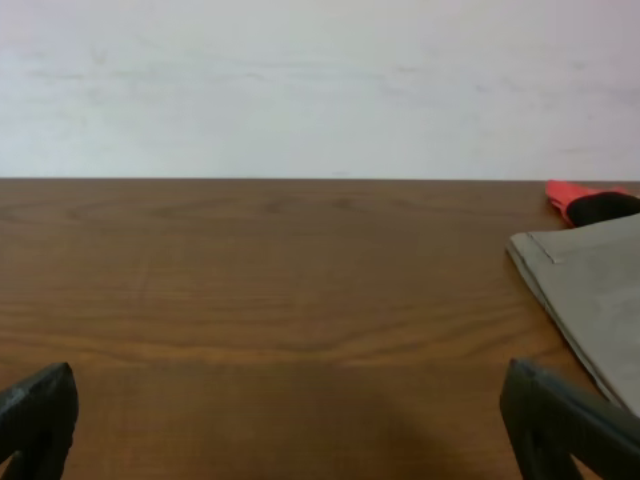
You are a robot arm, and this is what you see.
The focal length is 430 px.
- How far does the hand need to go straight ahead to be even with the khaki fabric @ x=619, y=274?
a) 39.2 cm
b) 26.8 cm
- b
- Determine the left-right offset of the khaki fabric @ x=619, y=274 from the fingertips.
a) left 29.8 cm
b) right 29.8 cm
- b
